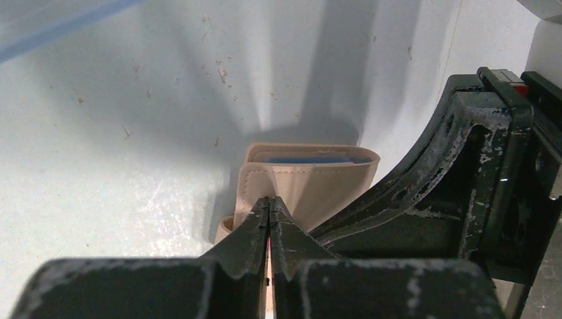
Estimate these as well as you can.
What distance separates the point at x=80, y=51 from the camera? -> That's 9.9 centimetres.
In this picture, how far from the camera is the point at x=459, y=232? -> Roughly 10.8 centimetres.
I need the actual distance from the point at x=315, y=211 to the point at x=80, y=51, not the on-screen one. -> approx 12.0 centimetres
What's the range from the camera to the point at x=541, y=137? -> I'd say 8.5 centimetres.
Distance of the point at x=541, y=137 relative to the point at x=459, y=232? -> Somewhere around 3.9 centimetres.
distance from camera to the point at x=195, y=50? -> Approximately 11.5 centimetres.
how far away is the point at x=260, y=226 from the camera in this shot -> 10.5 centimetres.
